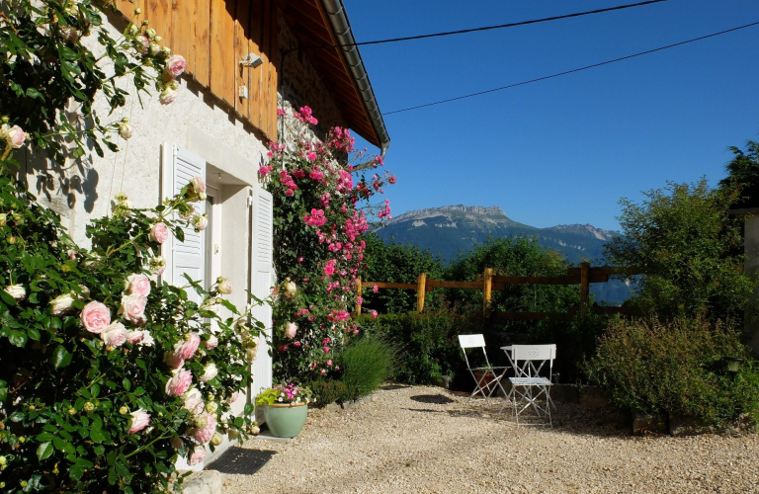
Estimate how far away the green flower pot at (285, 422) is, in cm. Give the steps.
Opposite edges: (263, 415), (307, 415)
Actual span: about 35.1 cm
Span in pixels = 307 - 263 = 44 px
Focal length: about 600 px
Distance = focal length * actual span / span in pixels = 600 * 35.1 / 44 = 478.6 cm
